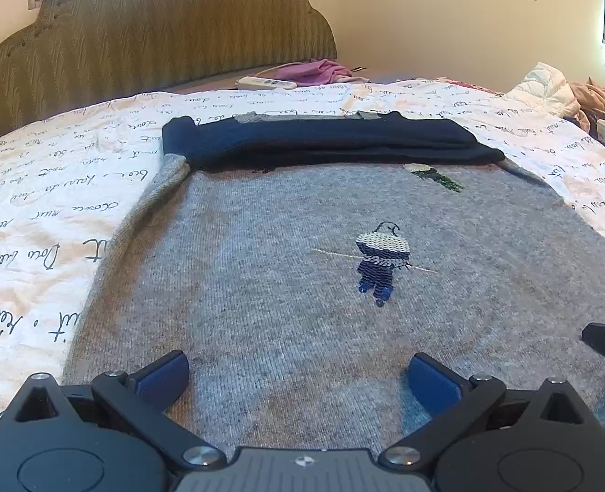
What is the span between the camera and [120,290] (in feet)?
0.541

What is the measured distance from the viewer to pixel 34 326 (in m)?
0.146

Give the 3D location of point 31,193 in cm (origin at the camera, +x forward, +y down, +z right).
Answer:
(28.5, -6.5, -29.3)

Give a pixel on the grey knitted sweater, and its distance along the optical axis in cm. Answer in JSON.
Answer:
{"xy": [289, 261], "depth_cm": 19.6}

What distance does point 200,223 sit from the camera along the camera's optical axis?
223 millimetres

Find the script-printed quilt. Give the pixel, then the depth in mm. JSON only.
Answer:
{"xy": [31, 224], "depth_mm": 229}

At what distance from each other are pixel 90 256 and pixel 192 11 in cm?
119.7

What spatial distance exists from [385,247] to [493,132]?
0.434 m

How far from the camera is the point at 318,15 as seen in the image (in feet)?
5.490

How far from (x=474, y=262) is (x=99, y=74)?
1.065 m

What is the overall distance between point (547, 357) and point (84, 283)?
0.861 ft

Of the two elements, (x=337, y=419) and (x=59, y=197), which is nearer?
(x=337, y=419)

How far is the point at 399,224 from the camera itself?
0.768 feet

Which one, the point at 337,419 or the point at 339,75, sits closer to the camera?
the point at 337,419

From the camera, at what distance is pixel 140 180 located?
11.59 inches

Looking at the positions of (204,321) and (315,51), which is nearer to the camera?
(204,321)

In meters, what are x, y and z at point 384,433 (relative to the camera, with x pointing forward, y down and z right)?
(0.109, 0.068, 0.030)

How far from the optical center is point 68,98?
738mm

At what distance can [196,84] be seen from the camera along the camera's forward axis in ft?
3.634
